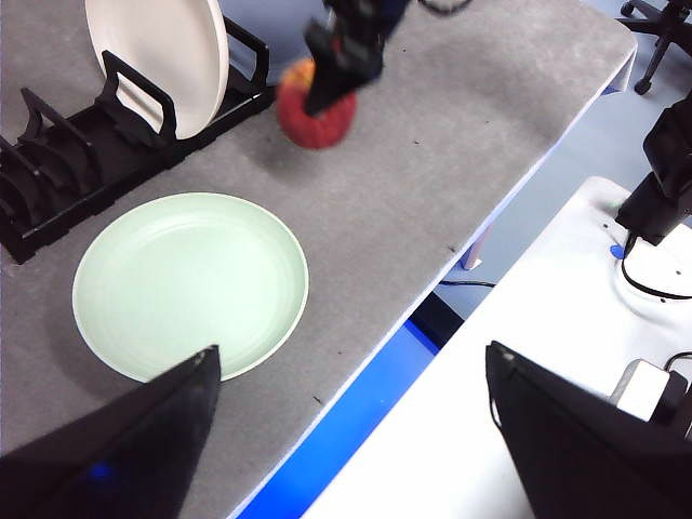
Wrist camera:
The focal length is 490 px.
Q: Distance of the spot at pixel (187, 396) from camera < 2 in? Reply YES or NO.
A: NO
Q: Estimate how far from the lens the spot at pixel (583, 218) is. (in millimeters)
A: 582 mm
